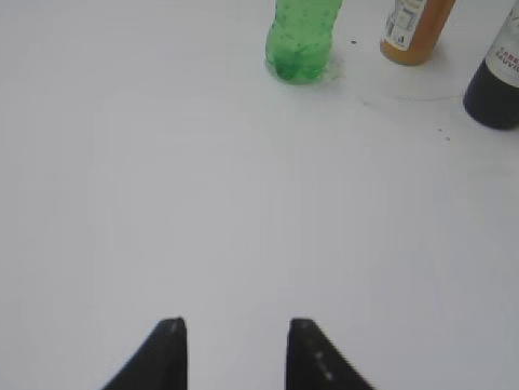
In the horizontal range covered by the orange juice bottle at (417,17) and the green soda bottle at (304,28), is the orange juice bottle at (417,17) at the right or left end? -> right
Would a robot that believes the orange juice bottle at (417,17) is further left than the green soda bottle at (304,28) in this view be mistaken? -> yes
